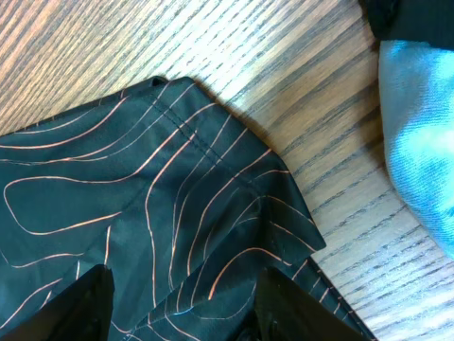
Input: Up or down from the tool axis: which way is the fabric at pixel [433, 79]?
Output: Up
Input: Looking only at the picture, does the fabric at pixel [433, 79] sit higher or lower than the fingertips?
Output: Higher
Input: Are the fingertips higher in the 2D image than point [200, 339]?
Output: Yes
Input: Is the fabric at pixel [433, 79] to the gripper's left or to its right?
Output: right
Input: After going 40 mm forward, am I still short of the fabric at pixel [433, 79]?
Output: No
